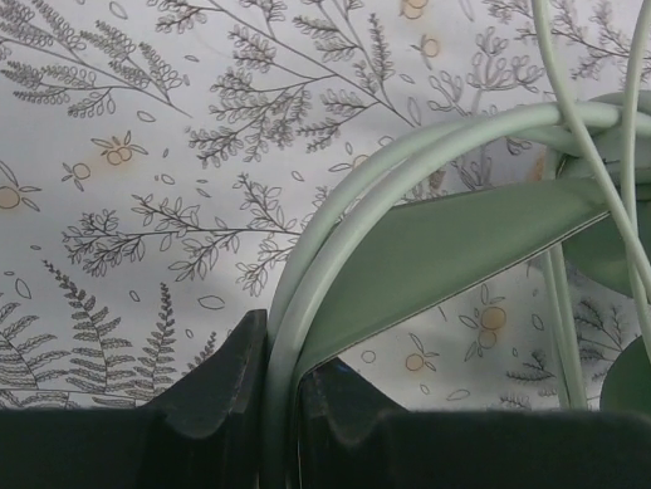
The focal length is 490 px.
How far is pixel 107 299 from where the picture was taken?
0.594 feet

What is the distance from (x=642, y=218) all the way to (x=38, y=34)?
204 millimetres

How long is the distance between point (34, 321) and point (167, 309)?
49 mm

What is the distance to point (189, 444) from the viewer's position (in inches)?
1.59

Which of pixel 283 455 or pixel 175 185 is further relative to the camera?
pixel 175 185

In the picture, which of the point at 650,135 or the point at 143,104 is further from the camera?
the point at 143,104

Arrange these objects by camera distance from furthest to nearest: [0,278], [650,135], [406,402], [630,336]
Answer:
[630,336]
[406,402]
[0,278]
[650,135]

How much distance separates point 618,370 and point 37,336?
0.21 m

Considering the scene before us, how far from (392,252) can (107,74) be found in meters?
0.12

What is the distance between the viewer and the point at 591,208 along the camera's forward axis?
0.425ft

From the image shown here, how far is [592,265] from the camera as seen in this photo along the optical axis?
18.0 centimetres

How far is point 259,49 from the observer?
187 millimetres

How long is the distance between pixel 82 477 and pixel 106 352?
0.561 feet

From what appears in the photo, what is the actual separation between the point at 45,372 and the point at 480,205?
0.540 ft

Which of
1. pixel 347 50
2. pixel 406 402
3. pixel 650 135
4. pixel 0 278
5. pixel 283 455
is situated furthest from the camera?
pixel 406 402

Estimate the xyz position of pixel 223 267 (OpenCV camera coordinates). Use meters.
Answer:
(-0.041, 0.009, 0.192)

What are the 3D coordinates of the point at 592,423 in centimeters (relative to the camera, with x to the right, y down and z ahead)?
(1.8, 1.2, 3.4)

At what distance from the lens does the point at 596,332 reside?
0.818ft

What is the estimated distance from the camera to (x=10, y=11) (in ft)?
0.53

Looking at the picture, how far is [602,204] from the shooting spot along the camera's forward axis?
0.13 meters

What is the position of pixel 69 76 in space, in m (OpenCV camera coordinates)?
(-0.090, -0.060, 0.169)

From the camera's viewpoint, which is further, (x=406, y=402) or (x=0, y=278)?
(x=406, y=402)

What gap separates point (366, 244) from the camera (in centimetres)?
12.0
